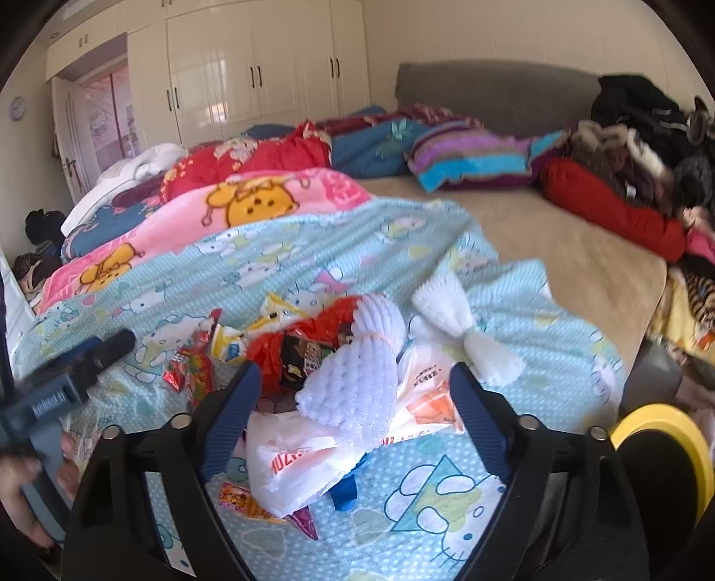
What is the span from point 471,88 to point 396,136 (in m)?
1.05

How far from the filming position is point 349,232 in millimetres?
444

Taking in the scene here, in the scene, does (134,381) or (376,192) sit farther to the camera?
(376,192)

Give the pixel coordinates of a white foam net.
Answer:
(357, 385)

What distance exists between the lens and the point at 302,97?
7.107ft

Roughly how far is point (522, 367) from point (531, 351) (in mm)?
50

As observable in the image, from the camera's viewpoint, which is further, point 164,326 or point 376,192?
point 376,192

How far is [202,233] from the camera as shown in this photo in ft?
1.64

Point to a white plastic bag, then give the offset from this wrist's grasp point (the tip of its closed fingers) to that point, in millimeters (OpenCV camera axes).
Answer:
[308, 465], offset (-27, 58, -1)

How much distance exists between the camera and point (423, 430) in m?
0.17

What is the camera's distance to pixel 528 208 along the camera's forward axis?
56.9cm

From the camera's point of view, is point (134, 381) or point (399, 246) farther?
point (399, 246)

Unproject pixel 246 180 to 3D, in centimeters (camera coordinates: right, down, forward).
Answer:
(-23.0, -23.8, 51.0)

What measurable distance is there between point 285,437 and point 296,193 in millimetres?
503

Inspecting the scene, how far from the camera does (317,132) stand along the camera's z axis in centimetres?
78.1

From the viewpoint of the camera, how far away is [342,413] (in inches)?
5.07

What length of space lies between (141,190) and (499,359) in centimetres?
118.7

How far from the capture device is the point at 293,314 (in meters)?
0.28

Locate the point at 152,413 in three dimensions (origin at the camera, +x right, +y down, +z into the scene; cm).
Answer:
(-21.5, 12.7, 21.1)
